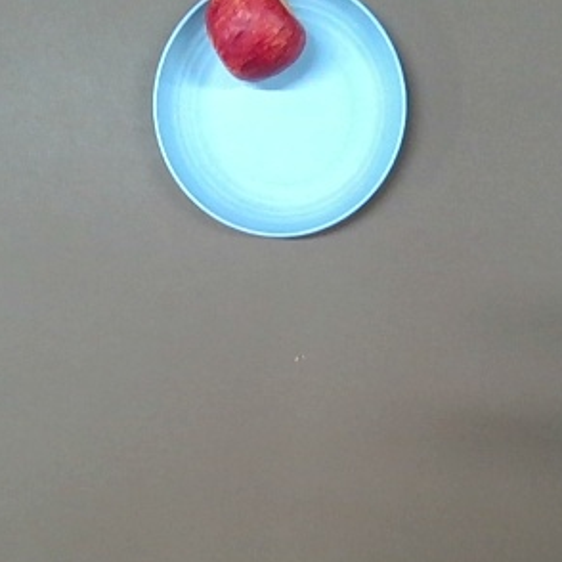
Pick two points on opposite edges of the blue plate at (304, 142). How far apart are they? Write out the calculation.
Actual size ~ 19.8 cm
Edges: (163, 152), (401, 61)
Size in pixels = sqrt((401 - 163)**2 + (152 - 61)**2) = 255 px
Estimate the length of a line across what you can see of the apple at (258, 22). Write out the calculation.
Actual size ~ 6.0 cm
Edges: (216, 52), (286, 4)
Size in pixels = sqrt((286 - 216)**2 + (52 - 4)**2) = 85 px
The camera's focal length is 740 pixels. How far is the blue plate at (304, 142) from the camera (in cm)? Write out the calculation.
Depth = focal length * actual size / size in pixels = 740 * 19.8 / 255 = 57.5 cm
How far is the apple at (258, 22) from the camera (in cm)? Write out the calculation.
Depth = focal length * actual size / size in pixels = 740 * 6.0 / 85 = 52.2 cm
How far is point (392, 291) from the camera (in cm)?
61.8
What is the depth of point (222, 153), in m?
0.599
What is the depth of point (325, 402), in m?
0.641
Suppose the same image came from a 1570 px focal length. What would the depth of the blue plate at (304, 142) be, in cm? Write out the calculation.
Depth = focal length * actual size / size in pixels = 1570 * 19.8 / 255 = 121.9 cm
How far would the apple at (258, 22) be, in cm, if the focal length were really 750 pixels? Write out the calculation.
Depth = focal length * actual size / size in pixels = 750 * 6.0 / 85 = 52.9 cm
